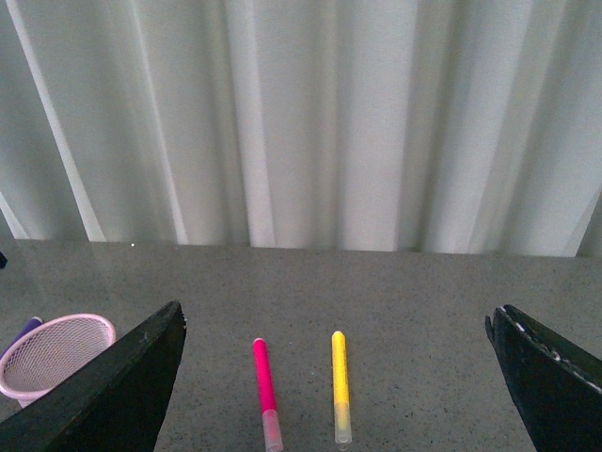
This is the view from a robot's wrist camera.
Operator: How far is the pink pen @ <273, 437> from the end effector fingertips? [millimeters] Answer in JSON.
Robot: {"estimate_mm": 307}
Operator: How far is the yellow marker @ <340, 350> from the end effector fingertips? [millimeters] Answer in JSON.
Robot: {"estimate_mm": 359}
